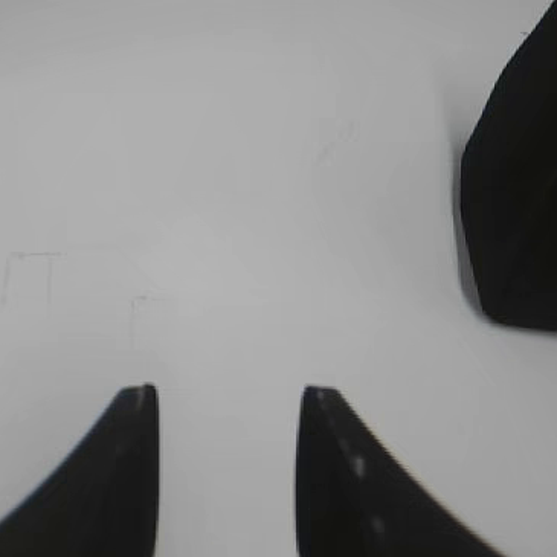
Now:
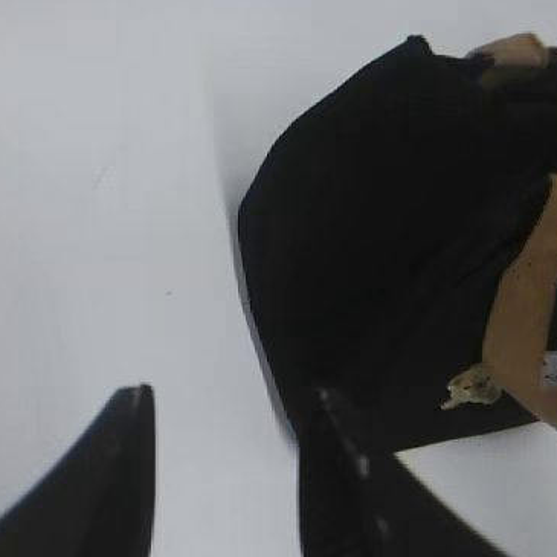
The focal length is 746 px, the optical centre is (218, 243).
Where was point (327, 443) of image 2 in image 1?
on the gripper
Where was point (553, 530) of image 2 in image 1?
out of view
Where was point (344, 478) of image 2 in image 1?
on the gripper
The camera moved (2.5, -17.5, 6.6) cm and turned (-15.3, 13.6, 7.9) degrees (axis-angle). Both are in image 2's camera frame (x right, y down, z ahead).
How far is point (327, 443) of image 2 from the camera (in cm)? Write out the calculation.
In image 1: it moves with the camera, so can't triangulate
Depth ≈ 9.8 cm
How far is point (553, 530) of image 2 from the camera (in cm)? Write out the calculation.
In image 1: out of view, so can't triangulate
Depth ≈ 35.8 cm
